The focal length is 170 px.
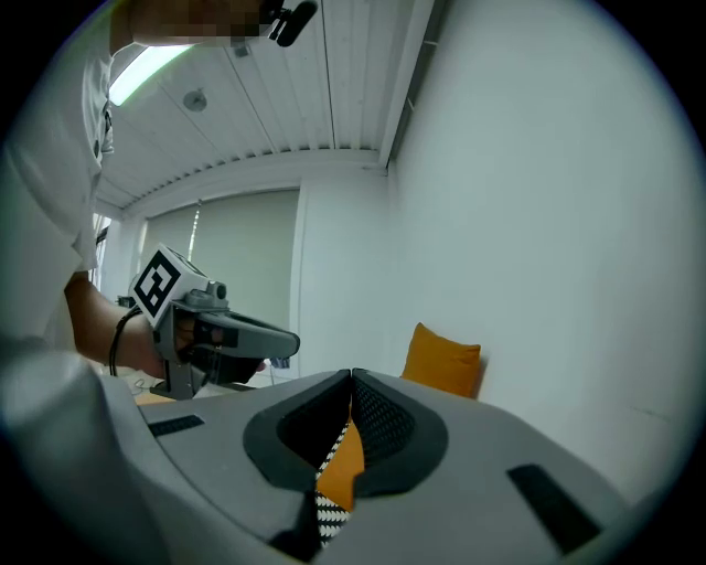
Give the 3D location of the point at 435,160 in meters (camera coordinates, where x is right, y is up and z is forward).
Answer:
(0.521, 0.791, 0.838)

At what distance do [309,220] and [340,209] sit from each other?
38.1 centimetres

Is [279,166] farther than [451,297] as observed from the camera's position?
Yes

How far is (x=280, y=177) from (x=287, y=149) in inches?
15.96

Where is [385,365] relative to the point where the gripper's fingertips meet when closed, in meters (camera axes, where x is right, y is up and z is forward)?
(0.356, -0.783, 1.528)

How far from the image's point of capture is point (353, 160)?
183.4 centimetres

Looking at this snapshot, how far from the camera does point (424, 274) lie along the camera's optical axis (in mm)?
1022

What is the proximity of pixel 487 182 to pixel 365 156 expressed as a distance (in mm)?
1928

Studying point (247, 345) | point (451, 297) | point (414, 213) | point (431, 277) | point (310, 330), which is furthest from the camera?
point (310, 330)

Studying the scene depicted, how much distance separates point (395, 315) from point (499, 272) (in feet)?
3.801

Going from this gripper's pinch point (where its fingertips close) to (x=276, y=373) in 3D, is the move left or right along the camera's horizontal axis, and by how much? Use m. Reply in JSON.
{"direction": "left", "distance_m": 0.816}

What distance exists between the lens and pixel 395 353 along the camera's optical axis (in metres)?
1.432

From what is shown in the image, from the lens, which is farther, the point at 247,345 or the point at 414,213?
the point at 414,213

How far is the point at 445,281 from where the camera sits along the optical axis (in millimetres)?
780

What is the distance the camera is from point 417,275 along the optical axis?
112.8cm

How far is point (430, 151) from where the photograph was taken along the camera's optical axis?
0.886 meters

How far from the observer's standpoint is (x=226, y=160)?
5.839 ft

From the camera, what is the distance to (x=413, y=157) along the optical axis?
1206mm

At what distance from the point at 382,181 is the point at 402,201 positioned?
0.609 metres

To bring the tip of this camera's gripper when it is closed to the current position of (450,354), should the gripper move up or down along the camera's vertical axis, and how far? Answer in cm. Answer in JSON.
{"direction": "down", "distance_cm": 19.6}

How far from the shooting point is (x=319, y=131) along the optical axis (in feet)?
5.043

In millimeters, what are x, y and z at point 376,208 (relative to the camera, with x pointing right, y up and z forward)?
(289, 924, 1849)

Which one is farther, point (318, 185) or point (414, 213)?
point (318, 185)

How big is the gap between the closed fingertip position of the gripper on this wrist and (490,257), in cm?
63.5

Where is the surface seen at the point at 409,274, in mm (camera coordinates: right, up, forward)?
(455, 95, 1275)

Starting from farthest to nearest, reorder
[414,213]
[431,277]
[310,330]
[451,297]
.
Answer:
[310,330]
[414,213]
[431,277]
[451,297]

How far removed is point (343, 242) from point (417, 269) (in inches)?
36.84
